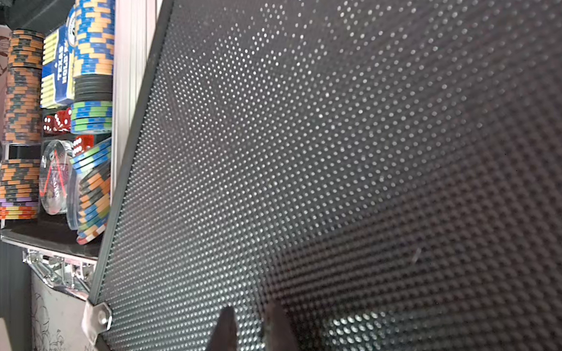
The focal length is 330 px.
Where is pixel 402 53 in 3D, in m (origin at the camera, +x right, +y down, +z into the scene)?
(0.030, -0.029, 0.083)

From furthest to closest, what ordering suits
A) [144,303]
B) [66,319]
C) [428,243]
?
[66,319] > [144,303] > [428,243]

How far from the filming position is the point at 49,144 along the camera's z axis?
0.896ft

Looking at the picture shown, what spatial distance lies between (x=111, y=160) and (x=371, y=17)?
183 mm

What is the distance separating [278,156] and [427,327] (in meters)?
0.06

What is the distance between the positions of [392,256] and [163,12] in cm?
12.4

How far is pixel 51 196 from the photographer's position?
0.879ft

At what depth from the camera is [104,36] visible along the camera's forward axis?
0.21m

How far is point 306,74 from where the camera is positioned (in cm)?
9.7

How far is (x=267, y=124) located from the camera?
0.10m

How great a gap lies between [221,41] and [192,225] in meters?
0.07

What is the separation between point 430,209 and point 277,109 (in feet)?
0.16

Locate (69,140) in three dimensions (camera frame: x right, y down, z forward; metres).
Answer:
(-0.190, -0.029, 0.273)

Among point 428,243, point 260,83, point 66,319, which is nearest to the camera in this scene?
point 428,243

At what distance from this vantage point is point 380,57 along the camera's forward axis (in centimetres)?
8.6

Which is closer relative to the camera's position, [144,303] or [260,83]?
[260,83]

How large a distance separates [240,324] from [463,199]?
0.07m

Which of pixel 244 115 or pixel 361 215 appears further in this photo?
pixel 244 115

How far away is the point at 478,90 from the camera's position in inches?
2.95

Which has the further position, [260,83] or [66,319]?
[66,319]

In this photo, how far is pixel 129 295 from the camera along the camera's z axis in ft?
0.47

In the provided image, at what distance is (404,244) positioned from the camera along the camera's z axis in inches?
3.30

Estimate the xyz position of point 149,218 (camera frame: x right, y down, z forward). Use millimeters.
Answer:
(-57, 17, 136)
